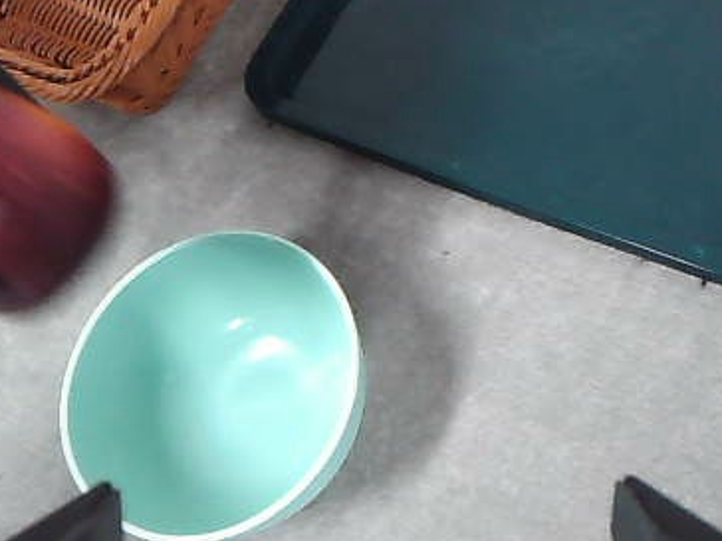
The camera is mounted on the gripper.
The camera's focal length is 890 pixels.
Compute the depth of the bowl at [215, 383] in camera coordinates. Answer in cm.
Approximately 38 centimetres.
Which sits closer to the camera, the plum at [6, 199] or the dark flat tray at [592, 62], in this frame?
The plum.
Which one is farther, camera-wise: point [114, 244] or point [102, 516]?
Point [114, 244].
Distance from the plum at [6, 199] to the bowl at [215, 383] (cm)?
Approximately 18 centimetres.
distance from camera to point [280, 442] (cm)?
Approximately 36 centimetres.
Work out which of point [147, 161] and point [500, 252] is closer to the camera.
Point [500, 252].
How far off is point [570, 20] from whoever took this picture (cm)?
Approximately 41 centimetres.
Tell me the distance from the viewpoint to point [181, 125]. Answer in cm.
Approximately 46 centimetres.
